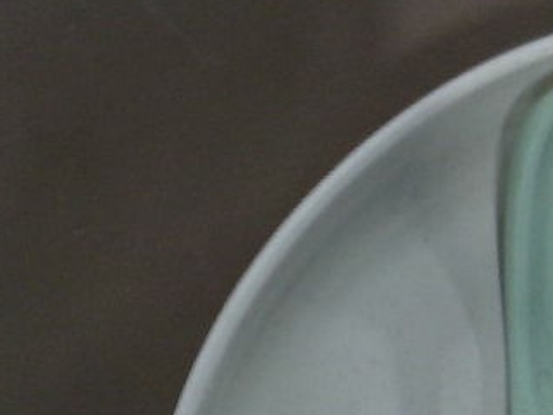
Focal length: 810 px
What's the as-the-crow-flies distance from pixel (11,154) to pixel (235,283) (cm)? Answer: 5.4 cm.
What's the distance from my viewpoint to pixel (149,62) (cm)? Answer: 15.7 cm.
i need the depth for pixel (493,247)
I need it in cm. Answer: 18.1 cm.
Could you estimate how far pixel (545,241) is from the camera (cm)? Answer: 18.0 cm.
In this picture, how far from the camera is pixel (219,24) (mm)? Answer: 160 mm.
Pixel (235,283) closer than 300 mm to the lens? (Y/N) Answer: Y.
